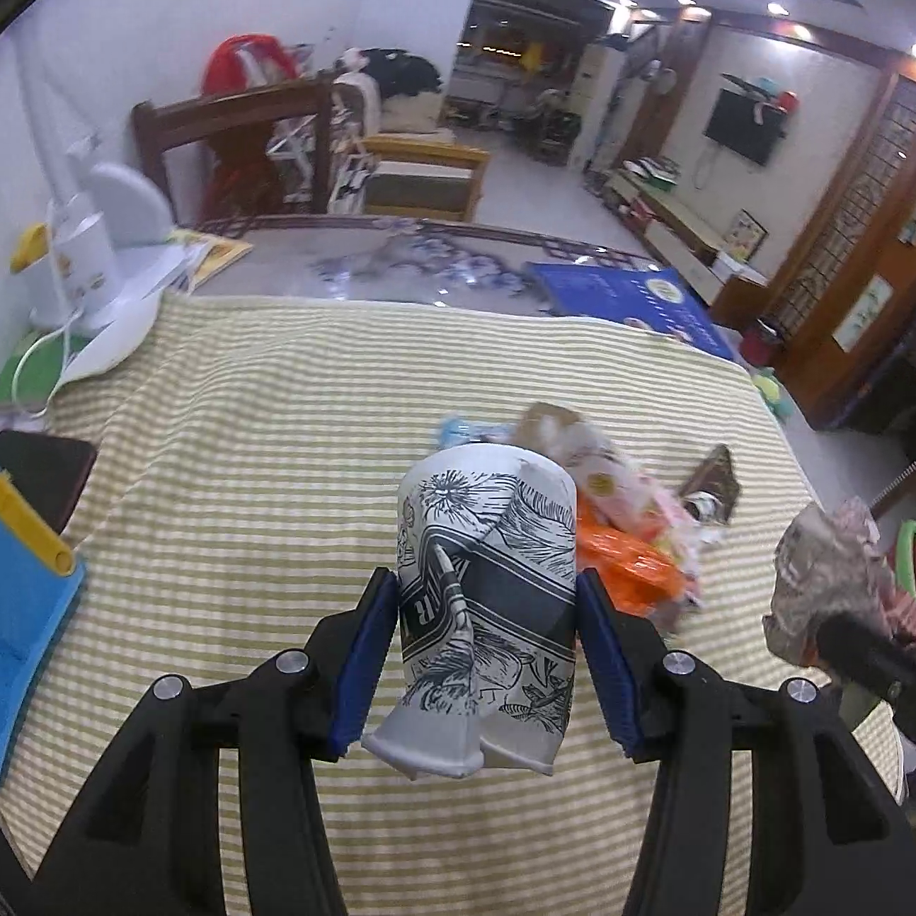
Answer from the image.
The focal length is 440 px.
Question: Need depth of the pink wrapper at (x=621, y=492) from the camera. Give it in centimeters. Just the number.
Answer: 22.2

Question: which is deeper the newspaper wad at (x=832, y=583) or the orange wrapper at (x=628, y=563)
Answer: orange wrapper

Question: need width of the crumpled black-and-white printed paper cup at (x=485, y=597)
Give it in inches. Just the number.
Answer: 1.7

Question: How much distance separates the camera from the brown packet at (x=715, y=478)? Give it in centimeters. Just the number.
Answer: 31.7

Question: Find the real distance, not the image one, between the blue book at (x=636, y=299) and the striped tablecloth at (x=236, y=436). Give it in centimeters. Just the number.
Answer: 48.6

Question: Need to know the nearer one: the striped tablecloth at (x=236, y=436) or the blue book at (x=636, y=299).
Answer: striped tablecloth

